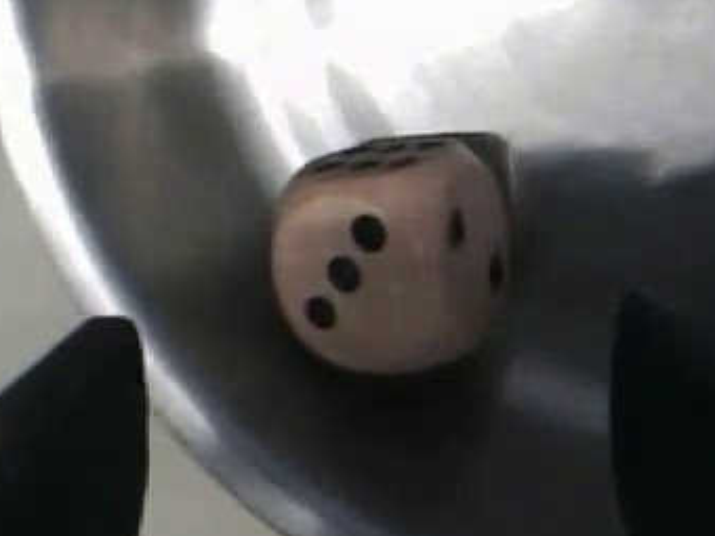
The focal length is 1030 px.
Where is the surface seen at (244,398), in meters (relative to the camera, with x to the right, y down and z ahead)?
(-0.017, 0.019, 0.156)

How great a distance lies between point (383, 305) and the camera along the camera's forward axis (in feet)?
0.492

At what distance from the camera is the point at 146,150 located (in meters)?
0.162

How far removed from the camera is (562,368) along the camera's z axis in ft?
0.552

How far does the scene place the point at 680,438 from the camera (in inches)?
4.00

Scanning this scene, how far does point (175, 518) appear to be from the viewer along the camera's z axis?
0.221 metres

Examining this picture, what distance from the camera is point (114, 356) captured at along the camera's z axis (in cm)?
10.7

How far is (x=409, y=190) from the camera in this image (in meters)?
0.147

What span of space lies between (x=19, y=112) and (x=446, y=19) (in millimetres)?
68

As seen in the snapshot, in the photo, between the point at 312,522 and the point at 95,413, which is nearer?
the point at 95,413

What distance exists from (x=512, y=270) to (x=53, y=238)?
7.2 cm

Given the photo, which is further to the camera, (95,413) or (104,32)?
(104,32)

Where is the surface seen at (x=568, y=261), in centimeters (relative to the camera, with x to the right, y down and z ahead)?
(3.4, -0.1, 16.7)

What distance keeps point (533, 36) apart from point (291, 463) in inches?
2.91

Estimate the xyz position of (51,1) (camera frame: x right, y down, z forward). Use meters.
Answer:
(-0.045, -0.039, 0.149)

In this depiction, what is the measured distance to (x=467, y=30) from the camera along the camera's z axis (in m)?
0.163

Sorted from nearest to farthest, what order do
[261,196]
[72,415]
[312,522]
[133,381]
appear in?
1. [72,415]
2. [133,381]
3. [312,522]
4. [261,196]

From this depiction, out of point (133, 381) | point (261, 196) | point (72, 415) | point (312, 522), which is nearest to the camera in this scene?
point (72, 415)

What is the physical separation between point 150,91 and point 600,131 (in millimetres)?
71

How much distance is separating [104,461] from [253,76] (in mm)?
87

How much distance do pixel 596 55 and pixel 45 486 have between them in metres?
0.105

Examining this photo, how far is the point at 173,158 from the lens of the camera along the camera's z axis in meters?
0.165

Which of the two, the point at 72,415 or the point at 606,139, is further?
the point at 606,139
